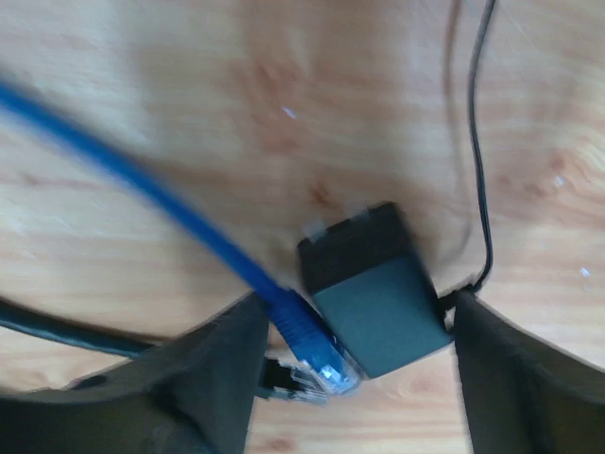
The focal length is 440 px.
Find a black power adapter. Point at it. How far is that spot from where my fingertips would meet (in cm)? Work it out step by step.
Where the fingertips would meet: pixel (359, 299), depth ≈ 14.9 cm
Black power adapter: pixel (368, 284), depth ≈ 12.8 cm
Ahead = object depth - fingertip depth = 12.8 - 14.9 = -2.1 cm
Right of the fingertips ≈ 0.3 cm
Down from the fingertips ≈ -0.7 cm
Straight-line distance = √(ahead² + right² + down²) = √((-2.1)² + 0.3² + (-0.7)²) = 2.2 cm
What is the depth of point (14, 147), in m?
0.109
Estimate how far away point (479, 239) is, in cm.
15.7
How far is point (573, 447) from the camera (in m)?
0.065
